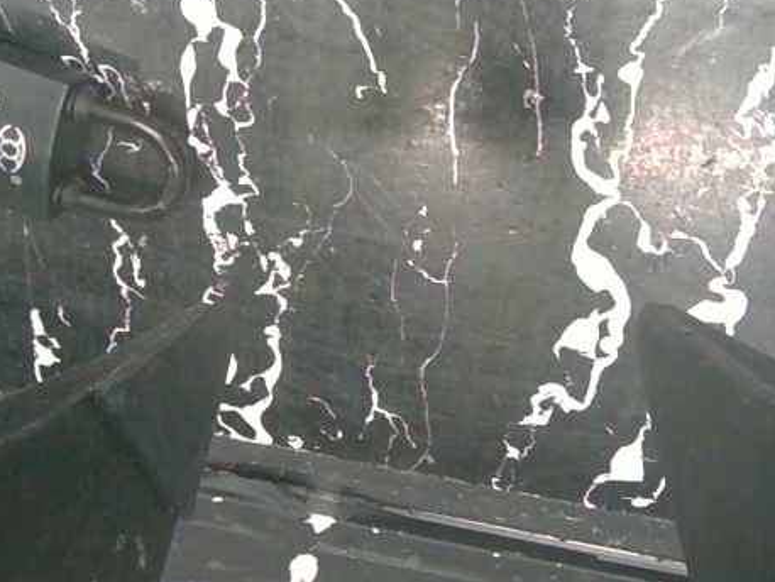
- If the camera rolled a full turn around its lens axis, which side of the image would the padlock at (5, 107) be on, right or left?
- left
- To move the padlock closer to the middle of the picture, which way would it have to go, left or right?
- right
